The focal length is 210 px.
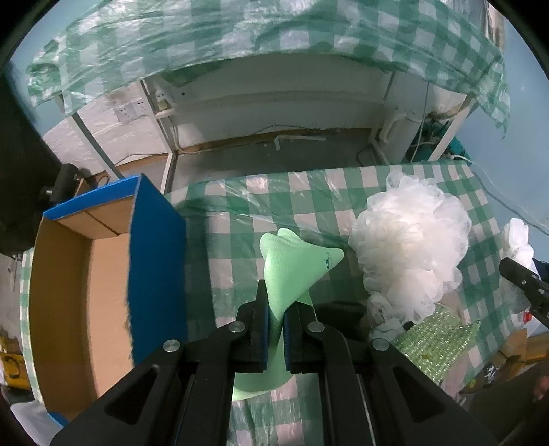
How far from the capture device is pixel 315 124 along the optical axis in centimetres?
79.8

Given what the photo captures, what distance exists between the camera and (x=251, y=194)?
11.12 inches

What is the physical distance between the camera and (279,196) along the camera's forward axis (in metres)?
0.285

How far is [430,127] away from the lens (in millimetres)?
735

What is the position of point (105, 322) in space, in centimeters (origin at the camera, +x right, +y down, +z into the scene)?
(-24.6, 13.3, 21.2)

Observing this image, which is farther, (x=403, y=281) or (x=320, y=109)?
(x=320, y=109)

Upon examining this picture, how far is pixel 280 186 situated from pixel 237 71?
0.534m

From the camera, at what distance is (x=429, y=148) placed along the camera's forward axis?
26.91 inches

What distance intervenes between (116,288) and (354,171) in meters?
0.398

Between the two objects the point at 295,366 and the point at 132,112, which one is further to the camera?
the point at 132,112

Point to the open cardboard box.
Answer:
(79,292)

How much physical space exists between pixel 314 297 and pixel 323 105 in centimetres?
75.1

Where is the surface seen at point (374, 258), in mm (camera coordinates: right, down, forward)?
(103, 27, 196)

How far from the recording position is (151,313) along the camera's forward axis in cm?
14.6

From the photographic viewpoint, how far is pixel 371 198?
220 mm

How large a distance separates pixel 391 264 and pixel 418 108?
0.810 meters

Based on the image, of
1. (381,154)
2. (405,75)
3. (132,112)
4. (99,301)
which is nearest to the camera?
(99,301)

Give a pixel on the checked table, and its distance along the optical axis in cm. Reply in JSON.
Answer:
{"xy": [343, 192], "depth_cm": 29.2}

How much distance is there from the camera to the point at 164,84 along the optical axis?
0.516 metres
